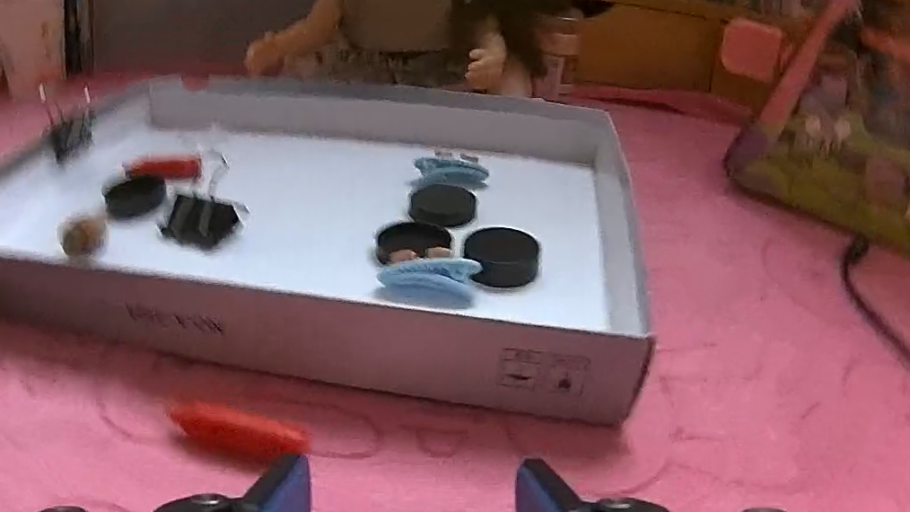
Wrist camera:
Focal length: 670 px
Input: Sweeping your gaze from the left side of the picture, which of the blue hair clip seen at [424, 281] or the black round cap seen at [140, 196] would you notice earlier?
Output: The black round cap
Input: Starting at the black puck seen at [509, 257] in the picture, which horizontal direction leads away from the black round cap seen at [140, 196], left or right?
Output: Right
